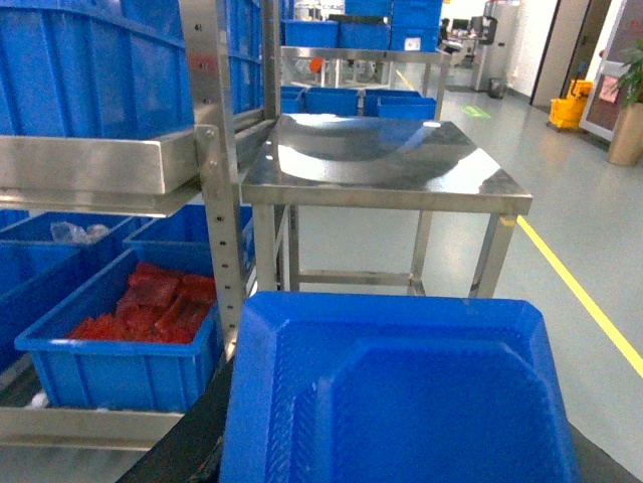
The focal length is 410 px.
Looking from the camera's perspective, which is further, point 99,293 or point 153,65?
point 99,293

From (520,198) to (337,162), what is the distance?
386 mm

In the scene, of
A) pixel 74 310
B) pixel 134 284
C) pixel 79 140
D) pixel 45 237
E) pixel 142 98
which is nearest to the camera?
pixel 79 140

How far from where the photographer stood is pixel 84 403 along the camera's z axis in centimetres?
83.3

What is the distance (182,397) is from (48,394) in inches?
10.75

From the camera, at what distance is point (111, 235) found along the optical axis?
1.316 meters

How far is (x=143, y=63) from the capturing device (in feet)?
2.109

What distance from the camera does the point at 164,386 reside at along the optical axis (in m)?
0.810

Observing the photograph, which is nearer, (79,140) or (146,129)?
(79,140)

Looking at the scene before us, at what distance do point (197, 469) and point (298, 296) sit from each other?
33 millimetres

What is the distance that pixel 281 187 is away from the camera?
76.7 centimetres

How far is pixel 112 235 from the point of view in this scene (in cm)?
132.2

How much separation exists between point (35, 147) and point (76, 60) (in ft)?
0.405

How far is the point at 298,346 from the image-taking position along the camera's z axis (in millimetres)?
70

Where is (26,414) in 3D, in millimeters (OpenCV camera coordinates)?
(-607, 323, 806)

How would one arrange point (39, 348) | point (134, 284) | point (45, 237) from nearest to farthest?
point (39, 348) → point (134, 284) → point (45, 237)

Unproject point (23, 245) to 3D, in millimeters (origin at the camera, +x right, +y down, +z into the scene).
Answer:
(-884, -20, 1160)

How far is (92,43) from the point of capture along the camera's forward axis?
1.664ft

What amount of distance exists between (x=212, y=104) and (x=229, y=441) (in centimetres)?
63.6

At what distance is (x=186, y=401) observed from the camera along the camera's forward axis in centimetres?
82.1

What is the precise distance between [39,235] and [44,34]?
3.812ft

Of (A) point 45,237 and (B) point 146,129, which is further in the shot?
(A) point 45,237

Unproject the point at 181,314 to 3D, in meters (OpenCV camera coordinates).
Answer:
(-0.387, 0.162, 1.047)
